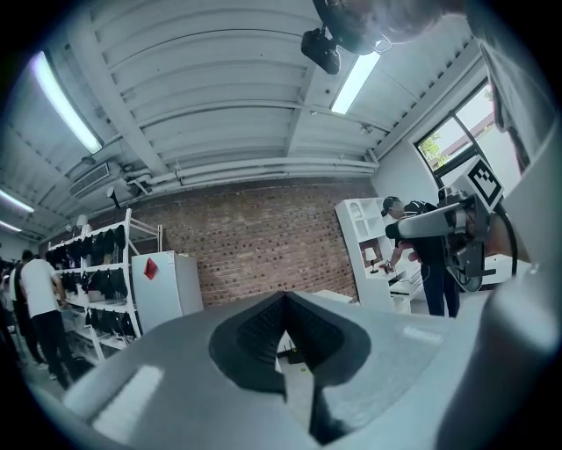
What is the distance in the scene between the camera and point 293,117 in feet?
4.382

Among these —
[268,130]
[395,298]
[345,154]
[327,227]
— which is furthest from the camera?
[345,154]

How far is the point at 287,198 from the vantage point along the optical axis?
198.6cm

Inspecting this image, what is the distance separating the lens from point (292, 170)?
184.0 cm

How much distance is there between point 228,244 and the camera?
5.386 ft

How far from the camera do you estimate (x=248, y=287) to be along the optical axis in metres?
1.539

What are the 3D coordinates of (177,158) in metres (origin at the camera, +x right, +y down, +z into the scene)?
(-1.500, -0.981, 1.493)

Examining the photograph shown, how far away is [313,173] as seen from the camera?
2059mm

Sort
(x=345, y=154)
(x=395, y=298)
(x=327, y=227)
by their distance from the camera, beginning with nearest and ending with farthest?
1. (x=395, y=298)
2. (x=327, y=227)
3. (x=345, y=154)

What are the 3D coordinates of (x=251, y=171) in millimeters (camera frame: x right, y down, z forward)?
(-409, -741, 1689)

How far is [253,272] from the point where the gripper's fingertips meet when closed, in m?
1.629

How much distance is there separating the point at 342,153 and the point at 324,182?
732 mm

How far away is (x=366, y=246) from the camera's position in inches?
76.72

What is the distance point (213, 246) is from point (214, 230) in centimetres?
21.2

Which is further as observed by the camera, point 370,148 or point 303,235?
point 370,148

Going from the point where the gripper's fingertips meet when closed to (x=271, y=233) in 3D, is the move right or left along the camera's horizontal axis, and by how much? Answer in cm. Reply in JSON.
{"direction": "left", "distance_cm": 14.5}

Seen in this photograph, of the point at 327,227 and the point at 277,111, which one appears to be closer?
the point at 277,111

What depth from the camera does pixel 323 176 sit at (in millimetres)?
2236

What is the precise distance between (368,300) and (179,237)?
2.745 m

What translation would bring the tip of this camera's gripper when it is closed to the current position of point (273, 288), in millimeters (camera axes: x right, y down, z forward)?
(-114, 742, 1482)

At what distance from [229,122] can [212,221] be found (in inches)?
50.46

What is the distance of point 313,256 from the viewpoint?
5.923 feet

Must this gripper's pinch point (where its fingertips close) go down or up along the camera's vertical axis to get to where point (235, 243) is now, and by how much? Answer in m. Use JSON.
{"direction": "down", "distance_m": 0.174}

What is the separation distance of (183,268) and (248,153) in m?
1.762

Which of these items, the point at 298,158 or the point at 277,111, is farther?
the point at 298,158

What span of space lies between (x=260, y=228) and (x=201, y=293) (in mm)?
1145

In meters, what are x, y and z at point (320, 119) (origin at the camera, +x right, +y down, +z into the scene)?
(0.512, -1.431, 1.455)
